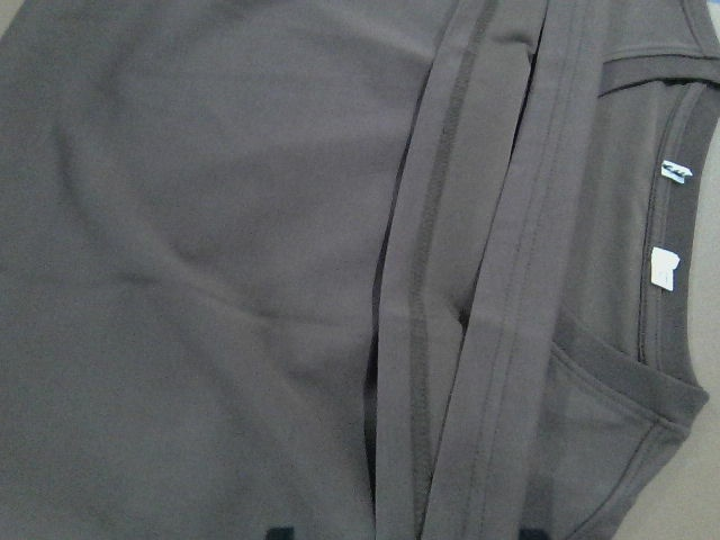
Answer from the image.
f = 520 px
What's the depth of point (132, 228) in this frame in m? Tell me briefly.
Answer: The camera's distance to point (132, 228) comes out to 0.239 m.
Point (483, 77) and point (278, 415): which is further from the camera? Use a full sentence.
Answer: Between point (483, 77) and point (278, 415), the greater distance from the camera belongs to point (483, 77).
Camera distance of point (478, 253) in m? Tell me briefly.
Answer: From the lens, point (478, 253) is about 0.244 m away.
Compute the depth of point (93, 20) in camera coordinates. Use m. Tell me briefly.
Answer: The camera is separated from point (93, 20) by 0.271 m.
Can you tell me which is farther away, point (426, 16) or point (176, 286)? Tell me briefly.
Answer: For point (426, 16) versus point (176, 286), the deeper object is point (426, 16).
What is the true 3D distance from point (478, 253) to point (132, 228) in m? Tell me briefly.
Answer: The straight-line distance between point (478, 253) and point (132, 228) is 0.161 m.
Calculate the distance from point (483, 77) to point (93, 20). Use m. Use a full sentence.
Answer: The actual distance between point (483, 77) and point (93, 20) is close to 0.206 m.
